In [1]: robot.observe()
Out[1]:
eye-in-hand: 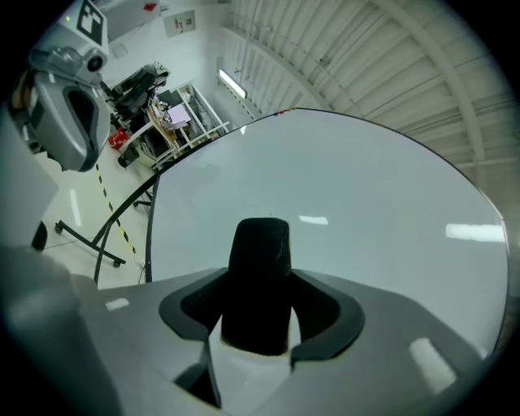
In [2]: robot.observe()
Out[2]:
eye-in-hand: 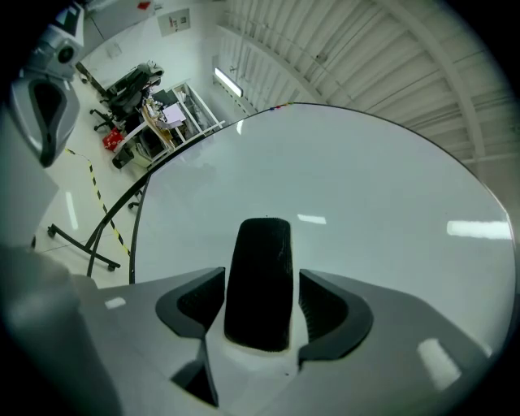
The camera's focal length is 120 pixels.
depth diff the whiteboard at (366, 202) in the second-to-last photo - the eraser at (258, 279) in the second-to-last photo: 8.4 centimeters
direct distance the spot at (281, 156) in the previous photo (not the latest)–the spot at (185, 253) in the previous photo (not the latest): 32.4 centimeters
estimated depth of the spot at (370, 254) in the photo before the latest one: 12.9 centimeters
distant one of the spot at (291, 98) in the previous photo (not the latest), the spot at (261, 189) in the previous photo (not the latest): The spot at (291, 98) in the previous photo (not the latest)
